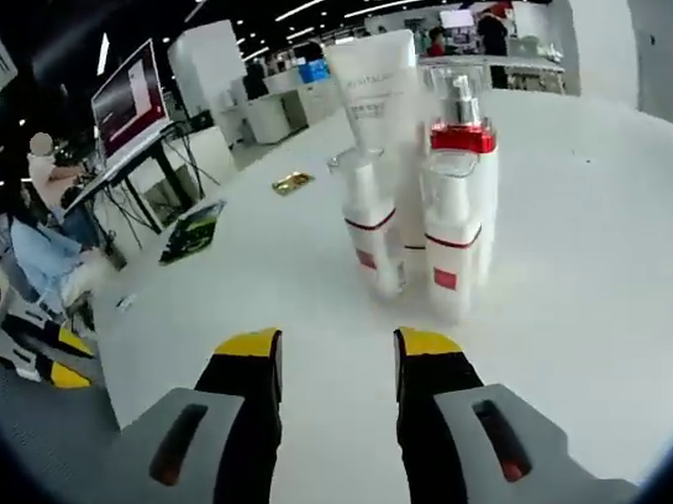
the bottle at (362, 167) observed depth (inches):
5.8
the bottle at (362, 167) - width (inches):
1.2
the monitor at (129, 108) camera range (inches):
19.4
